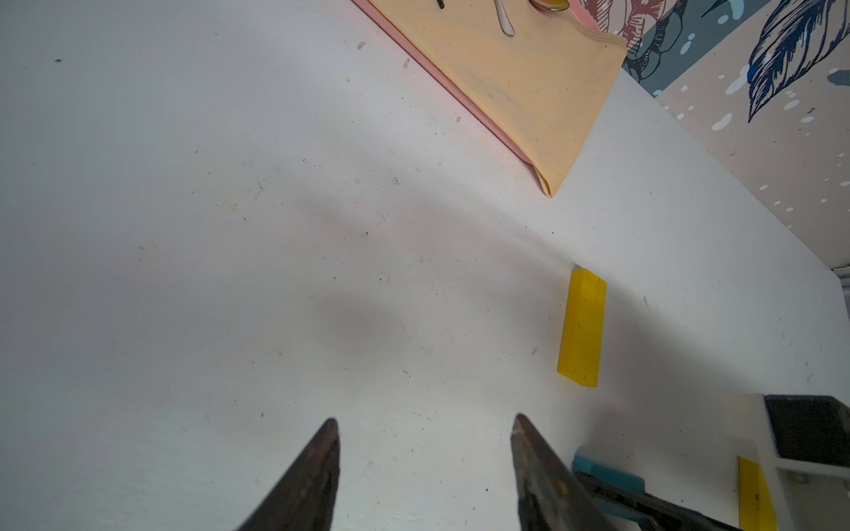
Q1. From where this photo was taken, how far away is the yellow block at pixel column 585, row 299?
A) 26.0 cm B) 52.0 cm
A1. A) 26.0 cm

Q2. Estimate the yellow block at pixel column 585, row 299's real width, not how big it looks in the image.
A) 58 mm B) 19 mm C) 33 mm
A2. C) 33 mm

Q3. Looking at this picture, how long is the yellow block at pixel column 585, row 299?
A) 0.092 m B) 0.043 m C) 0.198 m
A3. A) 0.092 m

